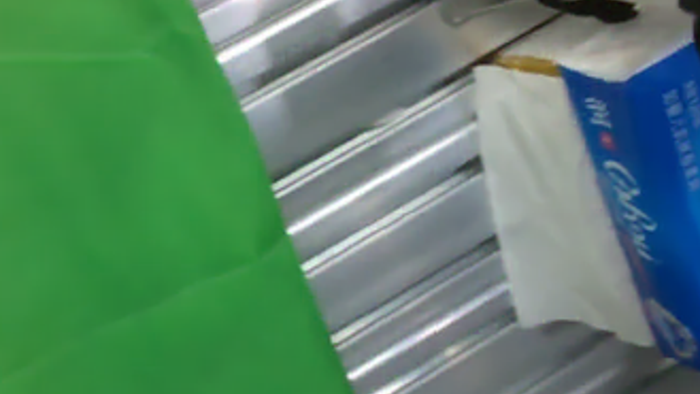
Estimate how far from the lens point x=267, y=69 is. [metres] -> 0.37
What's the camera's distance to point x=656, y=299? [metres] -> 0.39
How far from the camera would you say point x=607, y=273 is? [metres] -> 0.41
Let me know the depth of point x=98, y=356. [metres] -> 0.36
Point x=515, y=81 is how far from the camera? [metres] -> 0.39
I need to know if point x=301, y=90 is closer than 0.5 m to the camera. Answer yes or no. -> yes
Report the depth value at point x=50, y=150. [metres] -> 0.33
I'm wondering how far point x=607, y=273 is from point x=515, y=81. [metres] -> 0.09
